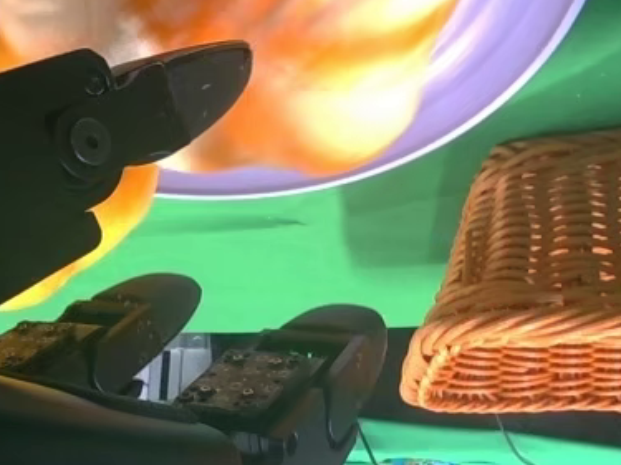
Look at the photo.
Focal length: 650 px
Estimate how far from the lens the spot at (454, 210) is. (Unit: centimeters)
31.4cm
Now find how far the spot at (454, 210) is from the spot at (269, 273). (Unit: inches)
4.9in
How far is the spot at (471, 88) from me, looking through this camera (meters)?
0.193m
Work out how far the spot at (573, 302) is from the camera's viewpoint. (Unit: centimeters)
20.1cm
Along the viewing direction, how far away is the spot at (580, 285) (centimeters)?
20.6cm
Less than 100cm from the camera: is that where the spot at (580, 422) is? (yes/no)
Yes
